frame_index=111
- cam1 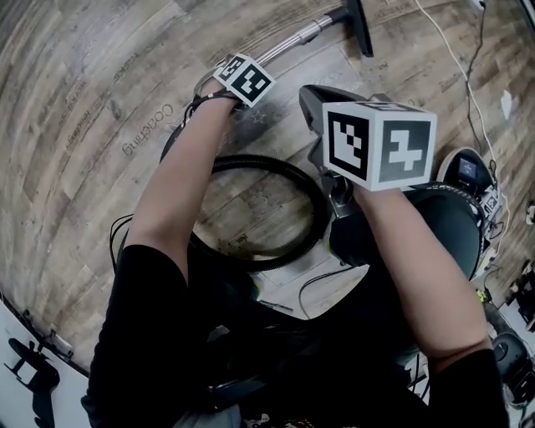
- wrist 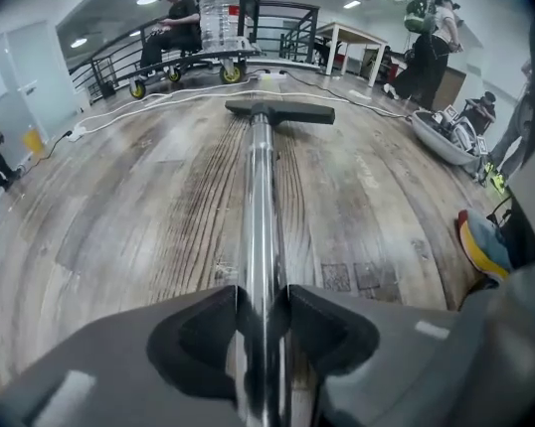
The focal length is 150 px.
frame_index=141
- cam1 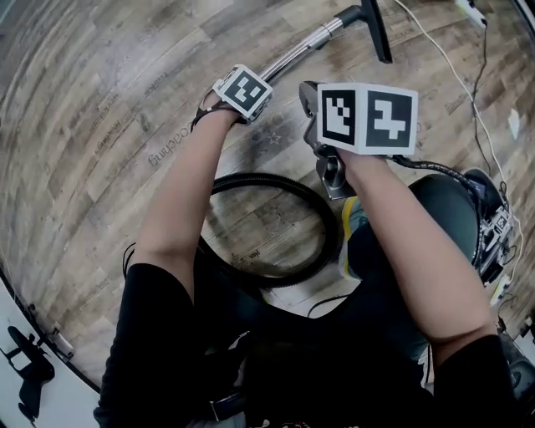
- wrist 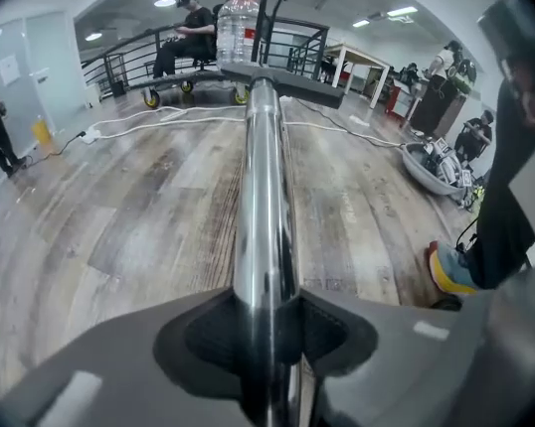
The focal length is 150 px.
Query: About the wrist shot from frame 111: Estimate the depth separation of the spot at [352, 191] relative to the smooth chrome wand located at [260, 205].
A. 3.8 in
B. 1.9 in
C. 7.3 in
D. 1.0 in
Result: A.
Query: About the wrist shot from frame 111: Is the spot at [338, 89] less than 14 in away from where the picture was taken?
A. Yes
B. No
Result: B.
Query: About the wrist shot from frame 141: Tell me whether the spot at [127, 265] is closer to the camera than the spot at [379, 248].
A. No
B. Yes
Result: B.
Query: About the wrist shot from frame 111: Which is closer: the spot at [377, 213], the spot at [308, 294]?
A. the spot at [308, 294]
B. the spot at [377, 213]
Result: A.
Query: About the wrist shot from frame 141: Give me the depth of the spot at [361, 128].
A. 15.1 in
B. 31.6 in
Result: B.
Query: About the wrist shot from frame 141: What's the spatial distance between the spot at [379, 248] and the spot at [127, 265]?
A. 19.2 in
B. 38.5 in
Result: A.
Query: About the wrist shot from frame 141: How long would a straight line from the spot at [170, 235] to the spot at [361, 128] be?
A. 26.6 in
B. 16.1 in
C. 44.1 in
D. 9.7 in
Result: C.
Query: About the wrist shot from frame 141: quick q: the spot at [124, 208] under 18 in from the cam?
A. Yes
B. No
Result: A.
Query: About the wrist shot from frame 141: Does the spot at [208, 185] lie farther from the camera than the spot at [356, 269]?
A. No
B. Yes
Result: B.
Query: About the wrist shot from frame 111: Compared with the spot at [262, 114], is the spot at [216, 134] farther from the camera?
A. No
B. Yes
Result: B.
